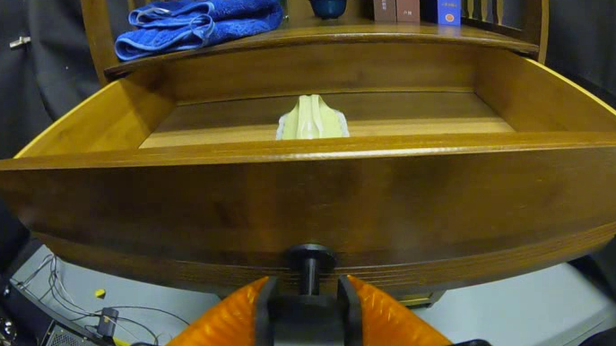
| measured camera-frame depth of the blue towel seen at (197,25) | 28.1 centimeters. |
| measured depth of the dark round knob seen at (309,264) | 13.4 centimeters. |
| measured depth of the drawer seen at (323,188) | 11.8 centimeters. |
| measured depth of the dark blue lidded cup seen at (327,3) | 43.0 centimeters. |
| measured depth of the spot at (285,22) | 45.4 centimeters. |
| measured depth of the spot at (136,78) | 32.9 centimeters. |
